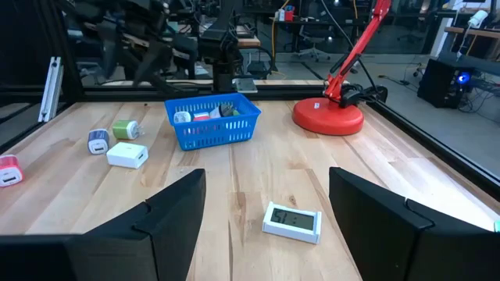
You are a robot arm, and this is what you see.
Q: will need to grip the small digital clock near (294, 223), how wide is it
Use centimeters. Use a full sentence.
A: The small digital clock near (294, 223) has a width of 3.4 cm.
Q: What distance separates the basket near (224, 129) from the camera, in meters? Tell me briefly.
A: The depth of the basket near (224, 129) is 0.429 m.
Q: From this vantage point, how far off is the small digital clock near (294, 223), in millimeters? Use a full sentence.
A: The range from the camera to the small digital clock near (294, 223) is 280 mm.
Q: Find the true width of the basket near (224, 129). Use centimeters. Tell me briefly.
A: The width of the basket near (224, 129) is 14.1 cm.
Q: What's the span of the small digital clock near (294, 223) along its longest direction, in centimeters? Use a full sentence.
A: At its longest, the small digital clock near (294, 223) measures roughly 6.1 cm.
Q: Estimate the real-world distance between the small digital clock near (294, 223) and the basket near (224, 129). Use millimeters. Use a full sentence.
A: The distance separating the small digital clock near (294, 223) and the basket near (224, 129) is roughly 205 mm.
